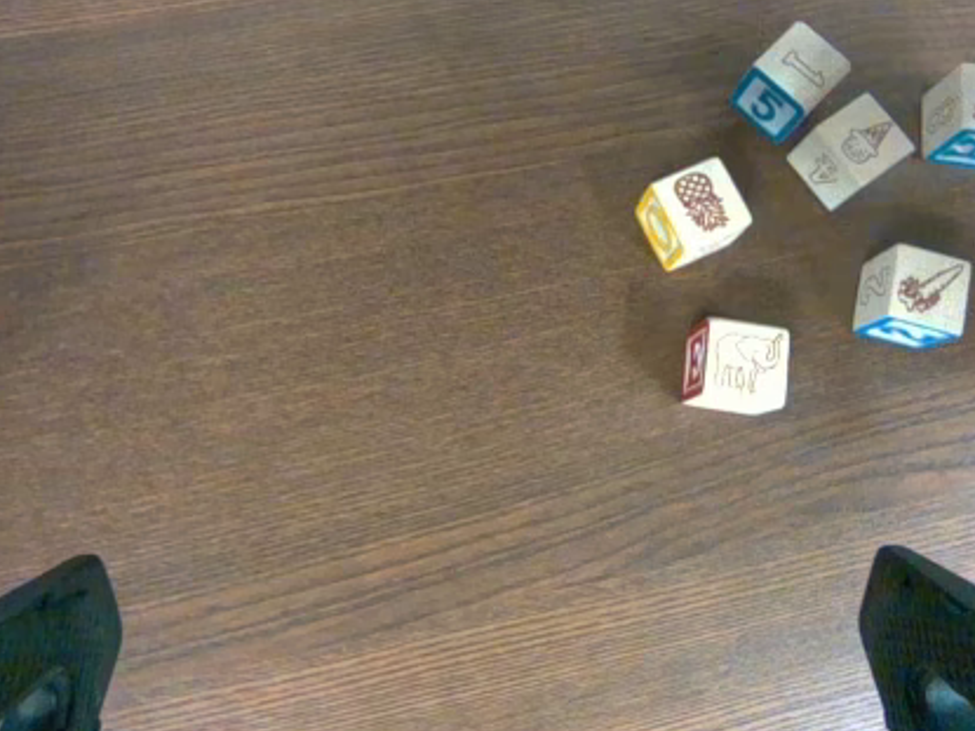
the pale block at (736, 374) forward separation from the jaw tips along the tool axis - 171 mm
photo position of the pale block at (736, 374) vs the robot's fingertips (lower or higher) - higher
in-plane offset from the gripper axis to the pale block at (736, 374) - right by 88 mm, down by 66 mm
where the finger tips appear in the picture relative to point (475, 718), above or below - above
